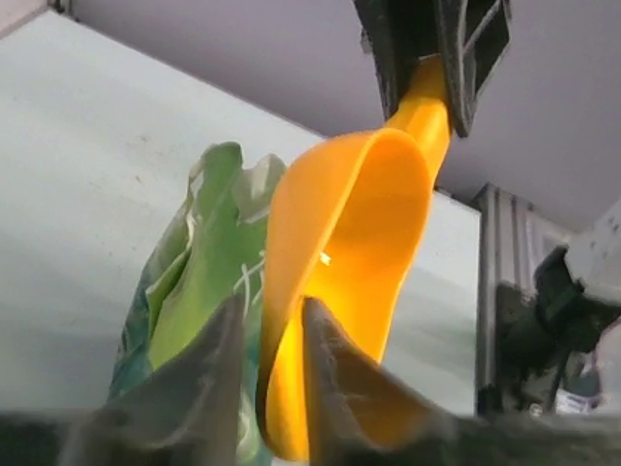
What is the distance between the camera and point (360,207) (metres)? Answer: ~0.220 m
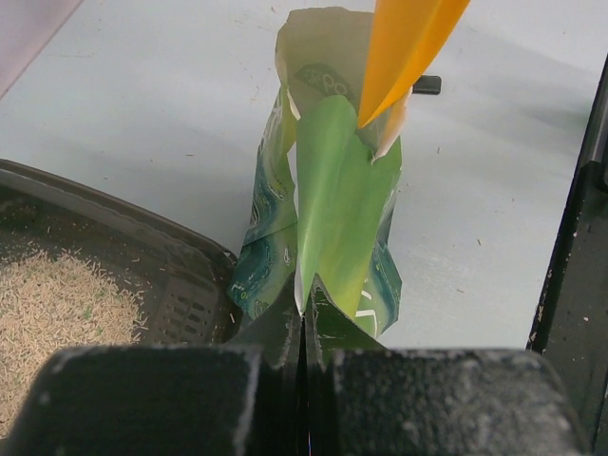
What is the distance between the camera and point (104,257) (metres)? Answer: ~0.387 m
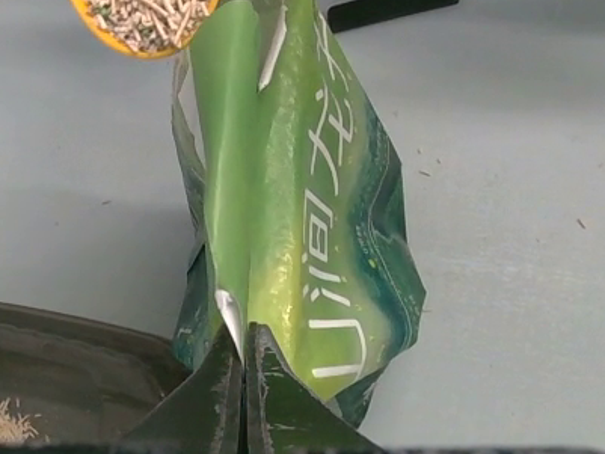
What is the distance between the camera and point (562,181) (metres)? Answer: ~0.417 m
